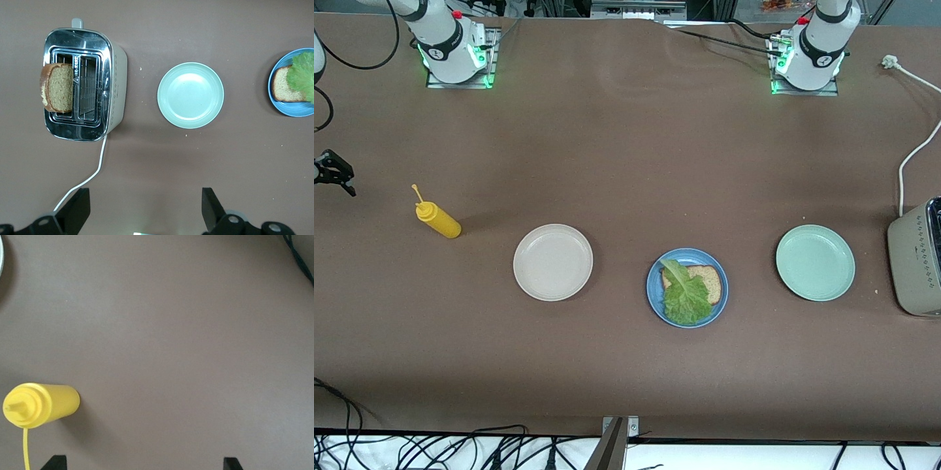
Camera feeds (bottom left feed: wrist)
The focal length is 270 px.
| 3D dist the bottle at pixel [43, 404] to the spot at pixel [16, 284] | 25.7 centimeters |
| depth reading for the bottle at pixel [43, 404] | 27.2 centimeters |
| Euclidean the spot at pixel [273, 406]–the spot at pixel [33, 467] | 38.4 centimeters |
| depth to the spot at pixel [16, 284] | 43.8 centimeters |
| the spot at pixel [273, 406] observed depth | 41.8 centimeters |
